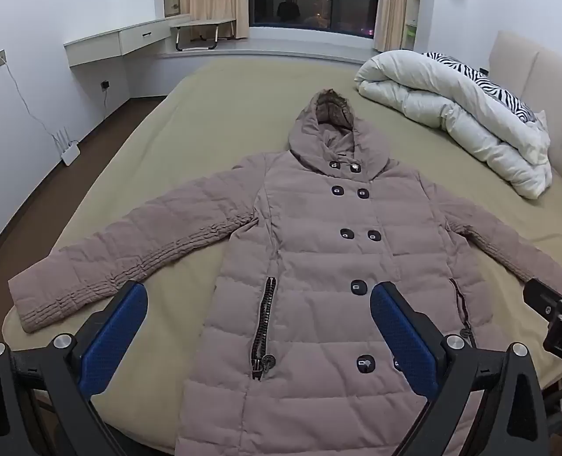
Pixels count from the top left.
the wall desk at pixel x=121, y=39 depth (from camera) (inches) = 47.3
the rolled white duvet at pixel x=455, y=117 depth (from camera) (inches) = 35.0
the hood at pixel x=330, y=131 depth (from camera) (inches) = 33.0
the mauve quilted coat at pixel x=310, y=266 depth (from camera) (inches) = 19.0
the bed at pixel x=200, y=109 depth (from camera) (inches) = 36.7
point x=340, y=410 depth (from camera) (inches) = 12.4
